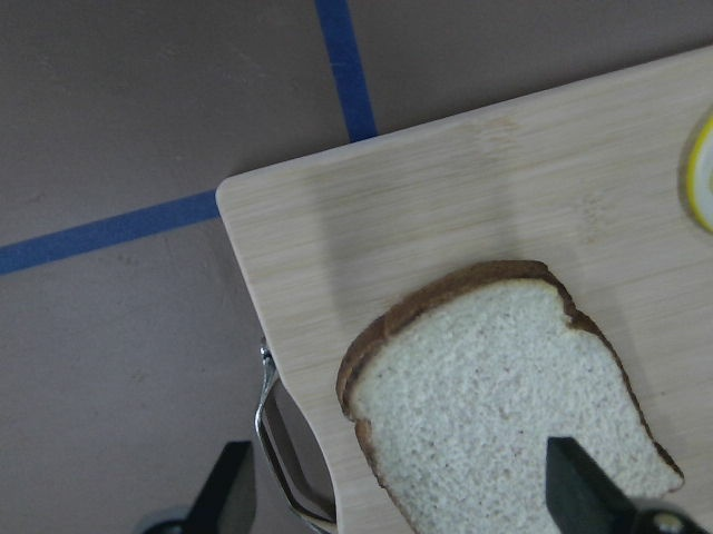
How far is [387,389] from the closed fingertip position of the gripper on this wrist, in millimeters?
32

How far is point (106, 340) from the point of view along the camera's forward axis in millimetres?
201

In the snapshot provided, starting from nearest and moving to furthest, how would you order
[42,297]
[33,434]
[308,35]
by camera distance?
[308,35] → [42,297] → [33,434]

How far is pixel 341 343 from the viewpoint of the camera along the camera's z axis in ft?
0.634

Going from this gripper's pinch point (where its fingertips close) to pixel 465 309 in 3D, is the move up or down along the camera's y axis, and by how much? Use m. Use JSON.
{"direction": "up", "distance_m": 0.044}

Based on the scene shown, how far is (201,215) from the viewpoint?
0.611ft

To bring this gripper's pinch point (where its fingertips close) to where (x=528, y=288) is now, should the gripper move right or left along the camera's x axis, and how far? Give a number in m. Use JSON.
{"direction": "right", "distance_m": 0.046}

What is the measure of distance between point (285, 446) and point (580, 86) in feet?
0.599

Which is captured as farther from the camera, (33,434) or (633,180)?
(33,434)

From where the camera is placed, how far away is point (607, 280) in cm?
19.3

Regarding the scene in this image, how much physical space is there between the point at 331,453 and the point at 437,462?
0.043 m

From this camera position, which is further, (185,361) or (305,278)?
(185,361)

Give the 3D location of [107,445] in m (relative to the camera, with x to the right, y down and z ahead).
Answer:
(-0.109, 0.078, 0.218)

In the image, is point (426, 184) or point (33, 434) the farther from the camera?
point (33, 434)

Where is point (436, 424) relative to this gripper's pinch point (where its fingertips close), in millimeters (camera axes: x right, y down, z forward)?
(17, 1, 37)

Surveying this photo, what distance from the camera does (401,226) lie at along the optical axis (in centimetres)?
17.9

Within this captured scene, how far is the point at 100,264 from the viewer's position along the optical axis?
190mm

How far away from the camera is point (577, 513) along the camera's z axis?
13.2cm

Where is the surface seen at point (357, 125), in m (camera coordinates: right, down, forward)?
(-0.002, -0.048, 0.179)

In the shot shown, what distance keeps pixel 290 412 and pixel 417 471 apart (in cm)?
5.8

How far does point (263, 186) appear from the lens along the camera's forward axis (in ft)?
0.560

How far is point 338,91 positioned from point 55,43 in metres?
0.091

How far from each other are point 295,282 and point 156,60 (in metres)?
0.086

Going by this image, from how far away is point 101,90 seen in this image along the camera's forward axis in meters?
0.169

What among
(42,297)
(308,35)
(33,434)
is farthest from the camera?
(33,434)

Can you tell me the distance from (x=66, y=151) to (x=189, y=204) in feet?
0.143

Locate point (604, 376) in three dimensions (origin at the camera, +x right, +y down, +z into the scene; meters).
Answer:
(0.090, 0.042, 0.192)
